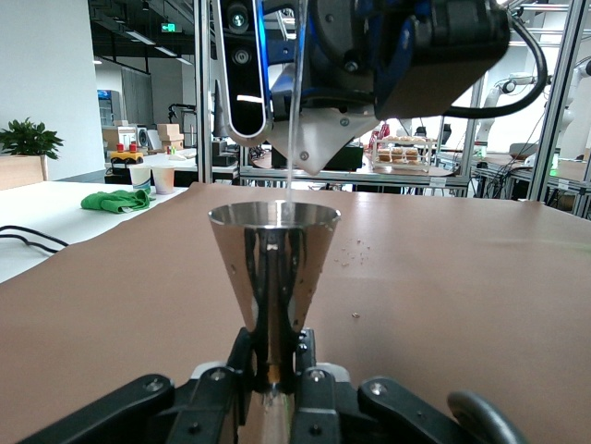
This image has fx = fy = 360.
Which sits further from the lens, the jigger @ <274, 268> or the spot at <47, 284>? the spot at <47, 284>
Tell me the distance from the viewpoint to the spot at <369, 302>. roughly 47.2 centimeters
Does the spot at <369, 257> fall at a range of less than 100 centimeters from the camera? yes
